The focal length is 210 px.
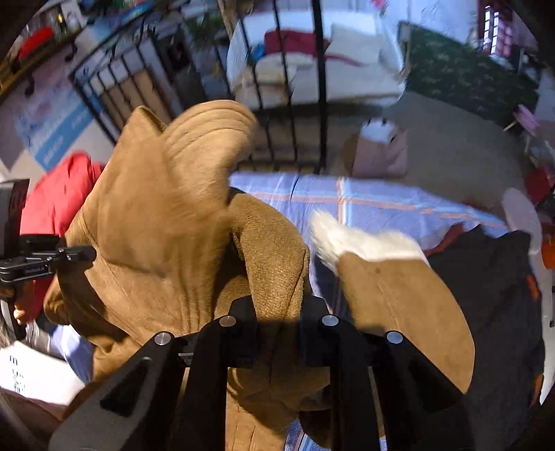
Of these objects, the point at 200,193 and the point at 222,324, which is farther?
the point at 200,193

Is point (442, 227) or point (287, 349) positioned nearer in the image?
point (287, 349)

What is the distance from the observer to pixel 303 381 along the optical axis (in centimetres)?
7.8

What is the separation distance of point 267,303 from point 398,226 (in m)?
0.306

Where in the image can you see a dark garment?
(493,295)

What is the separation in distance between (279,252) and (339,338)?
0.050 metres

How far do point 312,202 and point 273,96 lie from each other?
3.385ft

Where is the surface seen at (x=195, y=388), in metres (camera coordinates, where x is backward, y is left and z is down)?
(-0.043, 0.022, 0.045)

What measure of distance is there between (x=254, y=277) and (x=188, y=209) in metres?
0.062

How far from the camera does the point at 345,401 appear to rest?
1.57 inches

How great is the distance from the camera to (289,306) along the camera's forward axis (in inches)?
3.48

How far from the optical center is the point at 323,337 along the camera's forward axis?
0.237 ft

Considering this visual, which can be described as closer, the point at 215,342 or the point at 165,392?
the point at 165,392

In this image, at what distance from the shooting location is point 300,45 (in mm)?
1019

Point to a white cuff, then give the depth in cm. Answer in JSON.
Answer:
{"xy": [361, 239], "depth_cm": 22.2}

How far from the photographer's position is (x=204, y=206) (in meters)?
0.122

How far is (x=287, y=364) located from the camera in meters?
0.079

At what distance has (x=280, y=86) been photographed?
3.391 ft

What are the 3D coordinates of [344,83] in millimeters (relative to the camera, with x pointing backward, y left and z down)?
(-981, -391, -822)
